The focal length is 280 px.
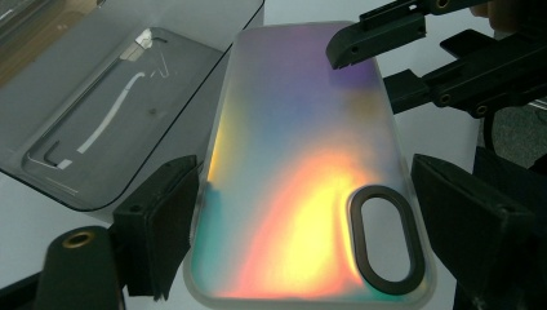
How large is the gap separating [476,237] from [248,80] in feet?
0.303

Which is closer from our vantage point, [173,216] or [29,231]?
[173,216]

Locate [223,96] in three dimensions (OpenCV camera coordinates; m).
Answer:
(-0.020, -0.024, 0.113)

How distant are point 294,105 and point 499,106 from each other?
11.8cm

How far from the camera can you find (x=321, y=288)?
0.073 metres

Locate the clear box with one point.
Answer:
(97, 116)

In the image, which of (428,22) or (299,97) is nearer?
(299,97)

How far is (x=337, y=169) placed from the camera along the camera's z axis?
0.091 m

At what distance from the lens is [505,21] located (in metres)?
0.138

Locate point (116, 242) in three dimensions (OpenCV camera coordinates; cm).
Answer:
(-3.5, 1.9, 6.2)

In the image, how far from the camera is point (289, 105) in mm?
107

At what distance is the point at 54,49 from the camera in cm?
33.1

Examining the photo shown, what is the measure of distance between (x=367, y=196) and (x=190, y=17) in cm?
31.4

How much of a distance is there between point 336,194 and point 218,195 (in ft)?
0.120

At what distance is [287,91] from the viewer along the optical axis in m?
0.112

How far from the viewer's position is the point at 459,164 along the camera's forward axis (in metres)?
0.293

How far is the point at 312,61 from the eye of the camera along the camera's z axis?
12.1 centimetres
